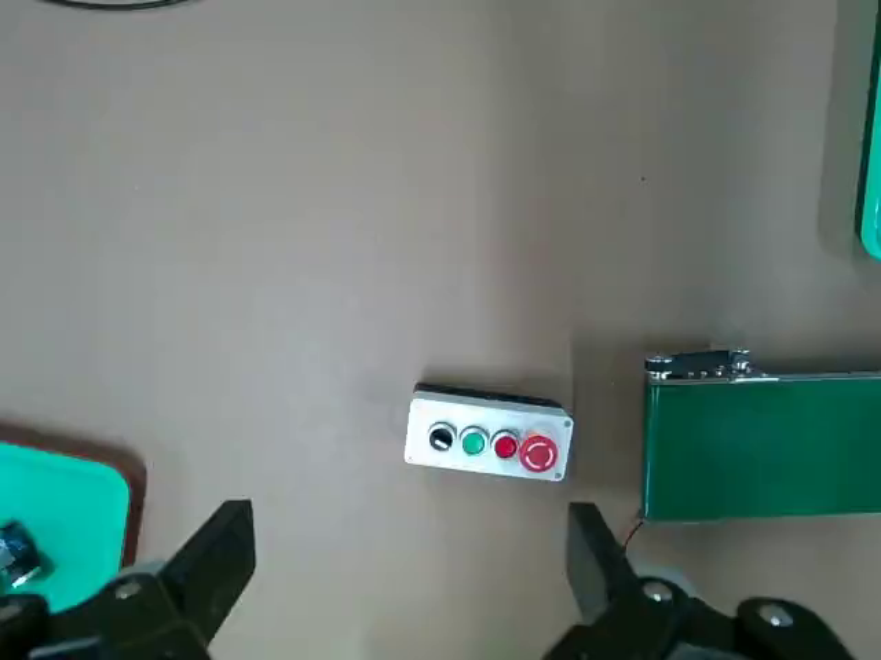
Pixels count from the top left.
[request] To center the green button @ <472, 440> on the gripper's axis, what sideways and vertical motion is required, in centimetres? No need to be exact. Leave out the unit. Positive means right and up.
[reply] (3, -10)
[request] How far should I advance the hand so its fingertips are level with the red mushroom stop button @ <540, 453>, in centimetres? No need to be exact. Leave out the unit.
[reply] 37
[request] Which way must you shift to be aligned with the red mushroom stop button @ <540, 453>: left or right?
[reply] right
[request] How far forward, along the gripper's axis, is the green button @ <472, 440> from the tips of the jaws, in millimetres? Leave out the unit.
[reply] 380
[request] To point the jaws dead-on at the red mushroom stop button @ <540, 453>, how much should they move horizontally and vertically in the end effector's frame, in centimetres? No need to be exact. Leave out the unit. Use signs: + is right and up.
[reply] (10, -11)
